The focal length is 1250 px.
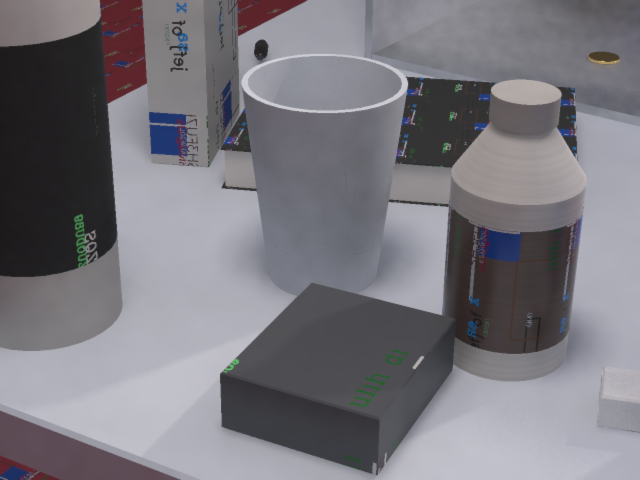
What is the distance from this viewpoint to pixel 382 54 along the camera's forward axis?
0.94 m

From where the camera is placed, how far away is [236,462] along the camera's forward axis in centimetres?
51.6

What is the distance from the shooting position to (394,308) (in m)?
0.57

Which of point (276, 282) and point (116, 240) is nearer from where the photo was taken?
point (116, 240)

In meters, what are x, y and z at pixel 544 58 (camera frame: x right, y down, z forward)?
(0.169, -0.136, 0.938)

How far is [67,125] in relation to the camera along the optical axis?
54.6 centimetres

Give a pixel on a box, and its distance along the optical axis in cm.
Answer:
(339, 376), 52.1 cm

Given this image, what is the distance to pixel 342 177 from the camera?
1.948 ft

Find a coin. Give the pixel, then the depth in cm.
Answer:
[604,57], 93.5 cm

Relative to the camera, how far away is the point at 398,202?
0.73 m

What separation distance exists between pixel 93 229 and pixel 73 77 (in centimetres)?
7.6

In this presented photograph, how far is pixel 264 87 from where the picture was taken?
2.072ft

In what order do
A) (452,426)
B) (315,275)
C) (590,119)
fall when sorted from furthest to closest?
1. (590,119)
2. (315,275)
3. (452,426)

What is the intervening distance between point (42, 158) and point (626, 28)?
1.974 ft

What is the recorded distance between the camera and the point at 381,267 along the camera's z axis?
0.66 metres

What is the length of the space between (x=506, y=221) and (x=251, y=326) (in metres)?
0.15

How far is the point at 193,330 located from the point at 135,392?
0.06 meters

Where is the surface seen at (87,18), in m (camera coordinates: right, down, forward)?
(-0.100, -0.095, 0.538)

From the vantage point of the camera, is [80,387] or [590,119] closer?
[80,387]
